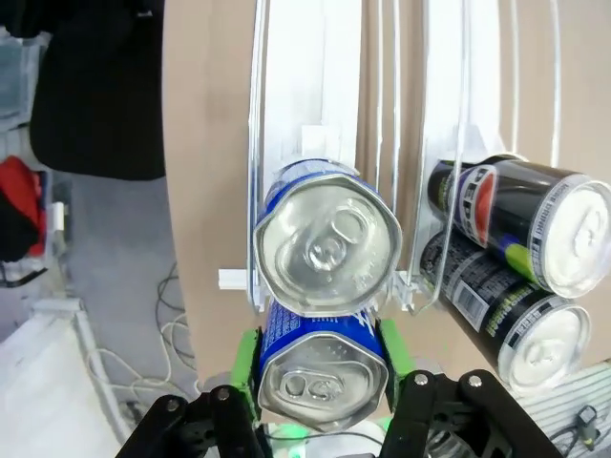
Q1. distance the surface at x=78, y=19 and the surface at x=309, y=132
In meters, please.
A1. 0.795

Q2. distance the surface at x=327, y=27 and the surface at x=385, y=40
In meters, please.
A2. 0.043

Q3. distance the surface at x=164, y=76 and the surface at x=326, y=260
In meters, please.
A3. 0.205

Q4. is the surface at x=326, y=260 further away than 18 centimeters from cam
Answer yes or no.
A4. No.

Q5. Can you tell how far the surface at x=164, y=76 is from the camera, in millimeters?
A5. 220

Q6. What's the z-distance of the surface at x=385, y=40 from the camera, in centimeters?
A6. 21.8

